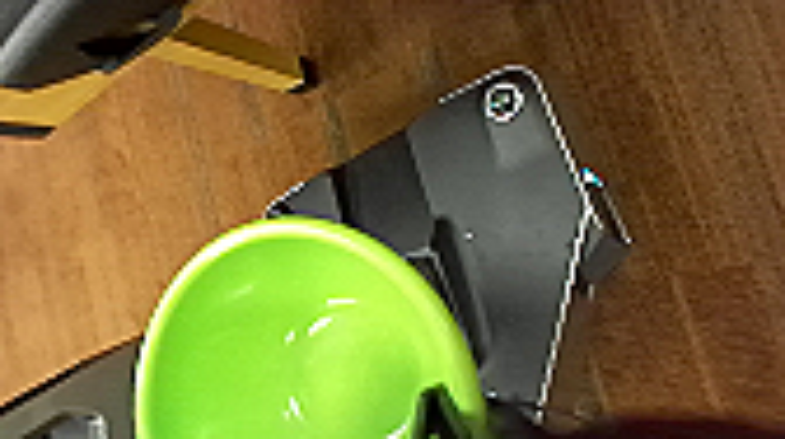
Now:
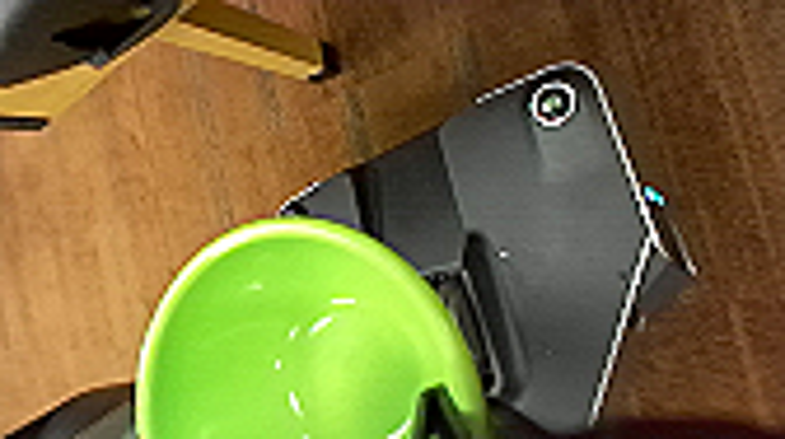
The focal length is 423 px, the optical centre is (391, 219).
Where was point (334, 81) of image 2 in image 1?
[313, 93]
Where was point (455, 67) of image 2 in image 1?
[423, 76]
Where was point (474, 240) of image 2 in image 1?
[441, 224]
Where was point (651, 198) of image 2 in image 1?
[589, 179]
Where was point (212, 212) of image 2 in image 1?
[198, 223]
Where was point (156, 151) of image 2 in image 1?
[142, 167]
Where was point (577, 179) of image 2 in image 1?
[525, 166]
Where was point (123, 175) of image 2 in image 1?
[110, 191]
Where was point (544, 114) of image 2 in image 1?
[495, 110]
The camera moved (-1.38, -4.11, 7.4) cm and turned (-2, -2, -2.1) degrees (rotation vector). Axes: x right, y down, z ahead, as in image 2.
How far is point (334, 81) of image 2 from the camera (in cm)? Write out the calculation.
Match in image 1: (313, 93)
Lens distortion: small
Corrected for the turn = (313, 93) rotated by (2, 2, 2.1) degrees = (332, 75)
Shift in y = 75 - 81 = -6 px, too small to triangulate
Depth ~ 109.3 cm
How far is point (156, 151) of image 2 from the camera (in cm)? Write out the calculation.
Match in image 1: (142, 167)
Lens distortion: small
Corrected for the turn = (142, 167) rotated by (2, 2, 2.1) degrees = (163, 144)
Shift in x = 163 - 156 = 7 px, too small to triangulate
Depth ~ 160.6 cm
